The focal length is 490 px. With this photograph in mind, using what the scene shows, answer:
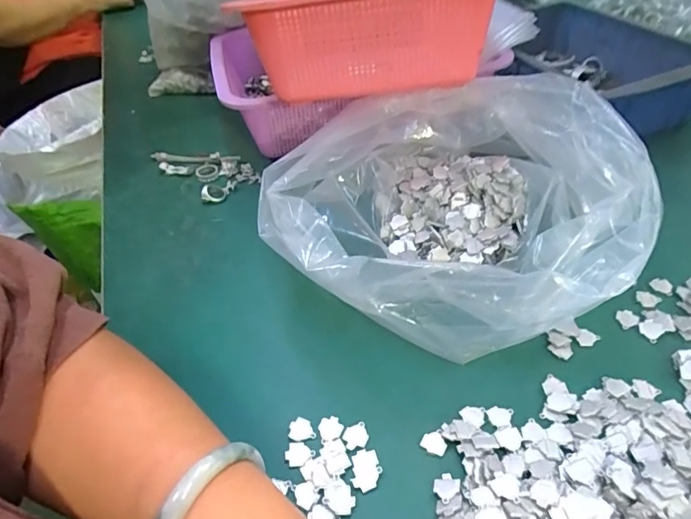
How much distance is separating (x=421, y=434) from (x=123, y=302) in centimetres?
25.6

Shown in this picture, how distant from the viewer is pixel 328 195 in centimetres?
39.9

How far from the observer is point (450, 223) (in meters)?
0.376

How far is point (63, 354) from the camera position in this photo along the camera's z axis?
9.75 inches

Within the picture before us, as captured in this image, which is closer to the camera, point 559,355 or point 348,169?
point 559,355

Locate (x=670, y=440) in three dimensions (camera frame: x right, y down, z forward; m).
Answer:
(0.178, 0.099, 0.267)

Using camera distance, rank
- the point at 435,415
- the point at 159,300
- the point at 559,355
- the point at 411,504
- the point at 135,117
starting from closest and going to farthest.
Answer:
the point at 411,504
the point at 435,415
the point at 559,355
the point at 159,300
the point at 135,117

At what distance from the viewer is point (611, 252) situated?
0.321m

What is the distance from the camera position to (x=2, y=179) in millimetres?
879

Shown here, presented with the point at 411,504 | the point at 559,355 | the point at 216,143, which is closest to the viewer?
the point at 411,504

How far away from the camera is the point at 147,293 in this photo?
0.398m

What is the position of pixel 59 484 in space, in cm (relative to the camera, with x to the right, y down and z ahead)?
(-13.5, 10.6, 23.0)

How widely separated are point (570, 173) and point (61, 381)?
1.187ft

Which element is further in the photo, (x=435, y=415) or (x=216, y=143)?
(x=216, y=143)

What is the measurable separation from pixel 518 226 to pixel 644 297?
103 millimetres

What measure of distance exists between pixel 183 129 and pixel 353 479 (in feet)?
1.611

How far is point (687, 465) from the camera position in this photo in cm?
25.5

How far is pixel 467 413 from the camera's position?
29.6cm

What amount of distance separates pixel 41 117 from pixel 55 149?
0.198 meters

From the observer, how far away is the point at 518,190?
38.6 centimetres

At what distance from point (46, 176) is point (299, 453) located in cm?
66.9

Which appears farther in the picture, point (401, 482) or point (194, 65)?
point (194, 65)

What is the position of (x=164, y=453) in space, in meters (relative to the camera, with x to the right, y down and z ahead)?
(-0.081, 0.087, 0.219)
